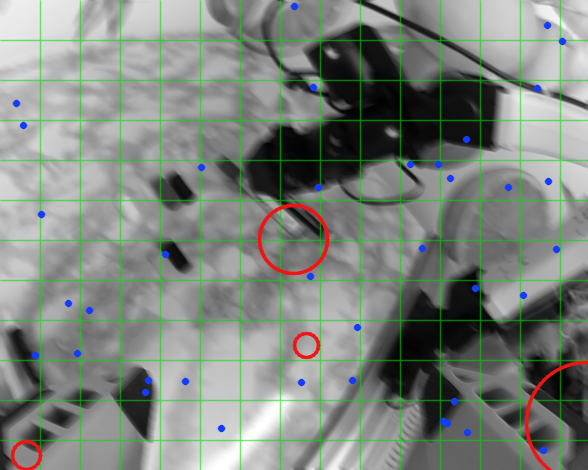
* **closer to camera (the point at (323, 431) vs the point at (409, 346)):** the point at (323, 431)
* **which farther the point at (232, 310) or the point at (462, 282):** the point at (462, 282)
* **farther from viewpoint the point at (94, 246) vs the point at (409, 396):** the point at (409, 396)
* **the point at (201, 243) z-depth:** 0.33 m
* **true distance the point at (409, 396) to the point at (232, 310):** 0.27 m
